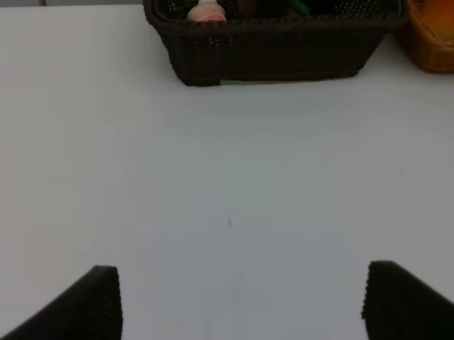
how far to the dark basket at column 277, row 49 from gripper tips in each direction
Right 5.3 centimeters, up 0.9 centimeters, forward 42.2 centimeters
